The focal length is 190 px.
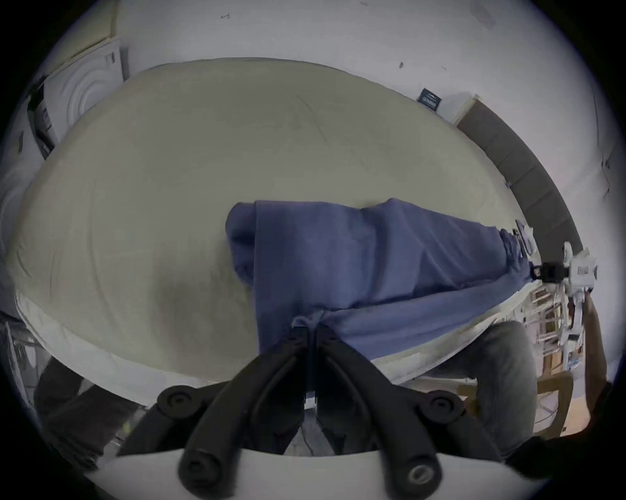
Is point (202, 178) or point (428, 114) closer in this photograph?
point (202, 178)

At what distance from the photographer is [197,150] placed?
0.169 meters

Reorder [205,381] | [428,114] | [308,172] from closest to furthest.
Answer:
[205,381], [308,172], [428,114]

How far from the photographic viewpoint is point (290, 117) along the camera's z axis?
0.240m

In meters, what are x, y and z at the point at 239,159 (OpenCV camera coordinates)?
(-0.081, -0.100, 0.177)

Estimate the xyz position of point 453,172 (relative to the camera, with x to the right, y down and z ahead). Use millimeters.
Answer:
(342, -191, 341)

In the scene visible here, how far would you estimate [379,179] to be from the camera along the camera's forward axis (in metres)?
0.221

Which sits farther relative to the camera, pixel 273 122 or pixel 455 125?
pixel 455 125

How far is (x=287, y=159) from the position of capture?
0.193 m

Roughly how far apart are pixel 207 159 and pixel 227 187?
5.3cm

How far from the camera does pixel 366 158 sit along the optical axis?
0.236 metres

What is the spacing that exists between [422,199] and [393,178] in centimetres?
5.3

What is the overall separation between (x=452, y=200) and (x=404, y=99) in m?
0.814

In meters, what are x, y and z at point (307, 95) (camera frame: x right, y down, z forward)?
(-0.012, -0.337, 0.307)

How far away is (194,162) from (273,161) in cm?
9.1

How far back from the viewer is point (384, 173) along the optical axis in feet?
0.759

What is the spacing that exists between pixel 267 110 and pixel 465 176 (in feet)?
1.694

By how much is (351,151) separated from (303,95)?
21.2 centimetres

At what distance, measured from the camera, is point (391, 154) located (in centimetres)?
26.6

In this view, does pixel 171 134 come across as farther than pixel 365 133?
No

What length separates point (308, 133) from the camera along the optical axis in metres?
0.229

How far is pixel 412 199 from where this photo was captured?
225 mm

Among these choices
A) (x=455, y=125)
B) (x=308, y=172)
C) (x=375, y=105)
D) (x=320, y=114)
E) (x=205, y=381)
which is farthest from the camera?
(x=455, y=125)
